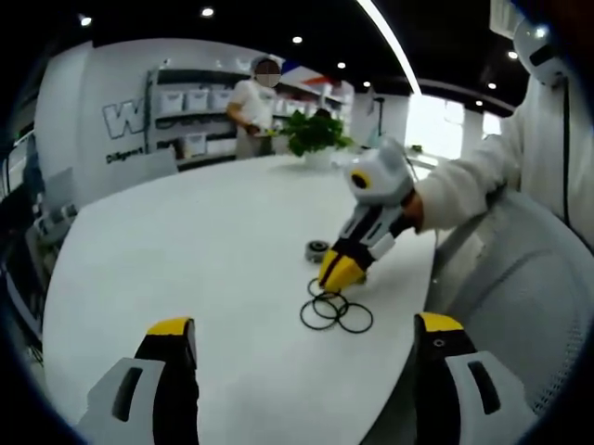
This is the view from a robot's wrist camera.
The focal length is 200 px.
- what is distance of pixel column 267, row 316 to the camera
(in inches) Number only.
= 8
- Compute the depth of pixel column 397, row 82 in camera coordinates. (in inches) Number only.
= 150
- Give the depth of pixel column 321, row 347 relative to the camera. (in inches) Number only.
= 7
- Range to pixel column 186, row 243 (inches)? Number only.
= 13
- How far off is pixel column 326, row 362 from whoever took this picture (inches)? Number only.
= 6
